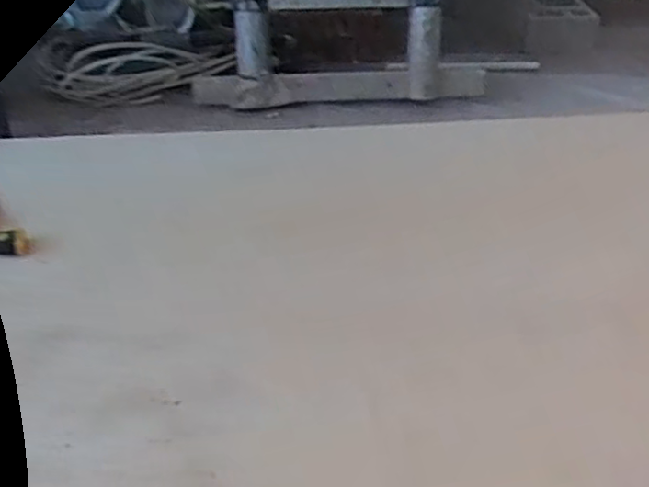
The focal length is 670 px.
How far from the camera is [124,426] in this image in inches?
25.48

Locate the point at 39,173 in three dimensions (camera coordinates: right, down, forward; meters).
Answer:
(-0.468, -0.116, 1.096)

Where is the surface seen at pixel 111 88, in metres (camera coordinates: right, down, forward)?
(-0.464, -0.338, 1.454)

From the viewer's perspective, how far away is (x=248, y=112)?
151.6cm

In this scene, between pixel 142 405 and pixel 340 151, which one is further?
pixel 340 151

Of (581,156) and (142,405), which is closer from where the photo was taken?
(142,405)

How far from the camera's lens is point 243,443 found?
2.099ft

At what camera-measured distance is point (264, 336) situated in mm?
760

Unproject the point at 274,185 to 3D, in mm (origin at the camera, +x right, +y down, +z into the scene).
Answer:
(-86, -101, 1148)

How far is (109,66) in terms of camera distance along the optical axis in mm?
1396

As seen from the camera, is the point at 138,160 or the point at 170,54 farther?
the point at 170,54

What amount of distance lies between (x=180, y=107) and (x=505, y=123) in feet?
2.39

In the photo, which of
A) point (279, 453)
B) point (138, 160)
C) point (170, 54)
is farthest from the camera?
point (170, 54)

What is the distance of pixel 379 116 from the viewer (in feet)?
5.04

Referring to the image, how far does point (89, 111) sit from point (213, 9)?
1.380ft

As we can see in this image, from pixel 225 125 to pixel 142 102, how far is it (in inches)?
7.43

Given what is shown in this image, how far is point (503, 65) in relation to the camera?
172.0 centimetres

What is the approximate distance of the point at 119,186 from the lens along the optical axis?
113.5cm

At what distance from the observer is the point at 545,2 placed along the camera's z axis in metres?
1.79

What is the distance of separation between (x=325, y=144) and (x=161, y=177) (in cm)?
28.5

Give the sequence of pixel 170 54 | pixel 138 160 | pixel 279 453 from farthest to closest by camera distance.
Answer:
pixel 170 54 → pixel 138 160 → pixel 279 453

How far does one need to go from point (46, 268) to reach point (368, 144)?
0.55 meters

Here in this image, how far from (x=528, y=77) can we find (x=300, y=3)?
66.6 cm
